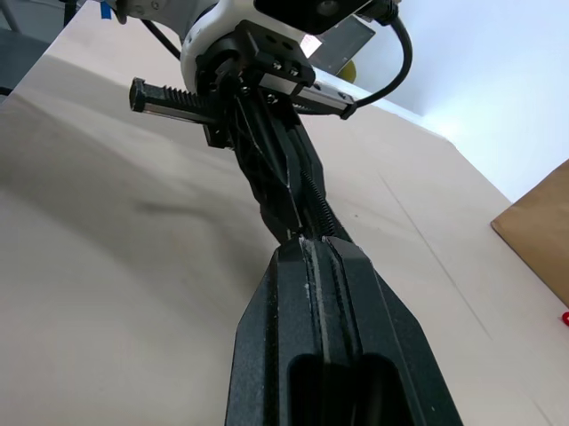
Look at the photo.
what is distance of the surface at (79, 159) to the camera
Around 23.6 cm.
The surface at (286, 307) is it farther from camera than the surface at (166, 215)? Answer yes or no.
No.
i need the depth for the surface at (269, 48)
Around 15.6 cm.
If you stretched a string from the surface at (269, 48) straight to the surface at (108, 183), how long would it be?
Around 14.2 cm.
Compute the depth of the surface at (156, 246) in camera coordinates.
Around 20.8 cm.
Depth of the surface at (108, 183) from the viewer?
Around 23.1 cm.
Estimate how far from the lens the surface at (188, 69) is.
Around 17.7 cm.
